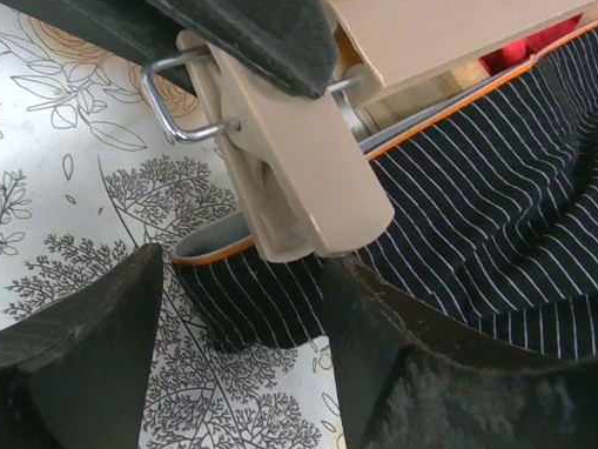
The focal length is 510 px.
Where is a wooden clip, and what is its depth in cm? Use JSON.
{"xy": [316, 207], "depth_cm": 9.7}
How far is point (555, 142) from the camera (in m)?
0.184
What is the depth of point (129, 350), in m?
0.103
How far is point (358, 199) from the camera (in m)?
0.101
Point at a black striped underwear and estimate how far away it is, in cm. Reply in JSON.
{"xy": [558, 239], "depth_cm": 17.0}
